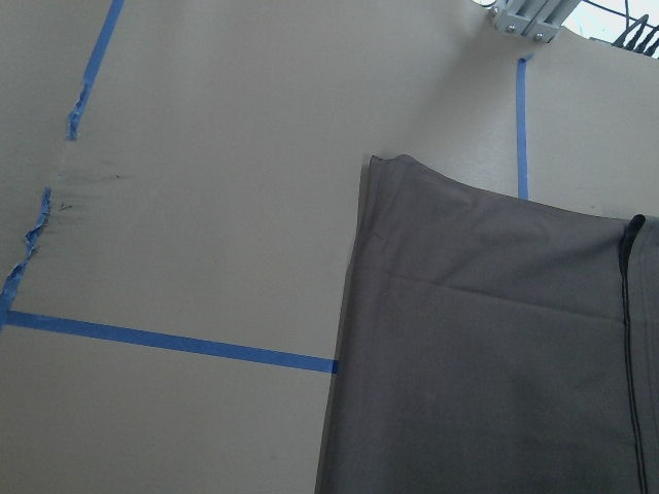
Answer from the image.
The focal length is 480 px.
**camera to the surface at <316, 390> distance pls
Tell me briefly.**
The surface at <316, 390> is at a depth of 35.4 cm.

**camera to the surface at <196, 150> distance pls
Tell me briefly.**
The surface at <196, 150> is at a depth of 40.0 cm.

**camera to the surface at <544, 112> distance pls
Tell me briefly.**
The surface at <544, 112> is at a depth of 48.8 cm.

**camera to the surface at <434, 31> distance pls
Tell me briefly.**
The surface at <434, 31> is at a depth of 49.6 cm.

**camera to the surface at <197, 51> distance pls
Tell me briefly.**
The surface at <197, 51> is at a depth of 43.3 cm.

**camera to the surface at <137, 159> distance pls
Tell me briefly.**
The surface at <137, 159> is at a depth of 38.8 cm.

